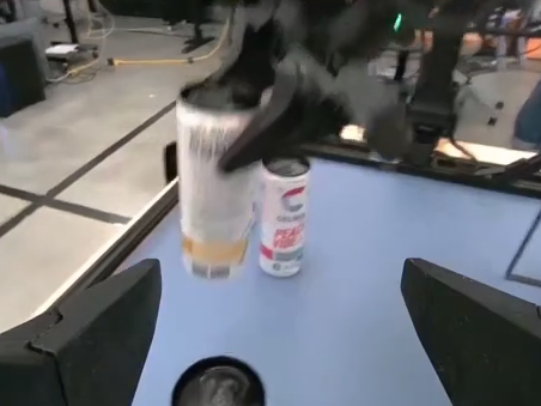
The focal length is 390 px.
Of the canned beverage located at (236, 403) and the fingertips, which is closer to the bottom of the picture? the canned beverage located at (236, 403)
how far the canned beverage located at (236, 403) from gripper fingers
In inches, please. 6.9 in
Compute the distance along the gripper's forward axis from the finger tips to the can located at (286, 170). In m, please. 0.352 m
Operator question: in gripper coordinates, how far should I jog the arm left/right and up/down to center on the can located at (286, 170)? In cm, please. 3.5 cm to the right, 6.0 cm down
